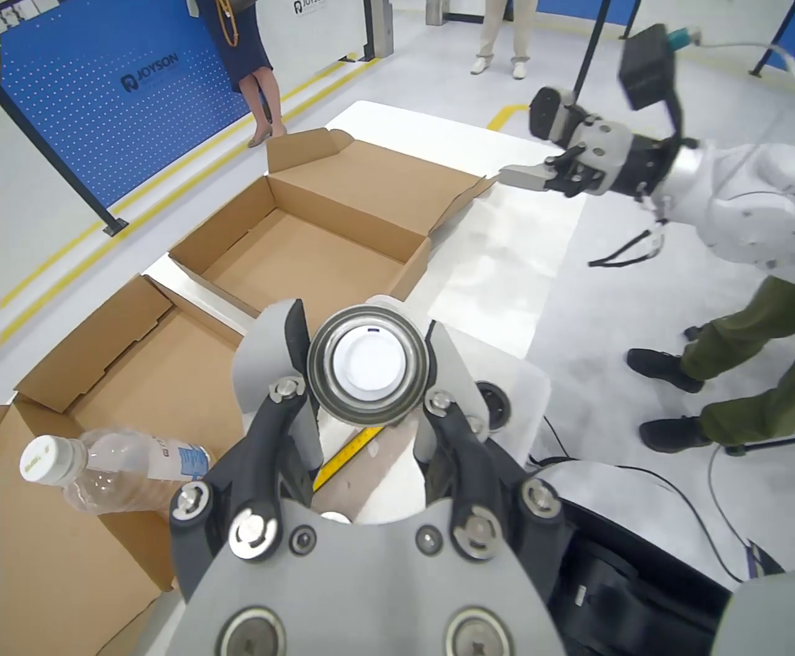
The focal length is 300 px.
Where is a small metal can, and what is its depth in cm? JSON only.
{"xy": [368, 356], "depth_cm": 11.3}
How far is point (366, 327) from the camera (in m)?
0.12
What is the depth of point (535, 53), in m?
2.91
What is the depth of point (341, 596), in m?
0.05
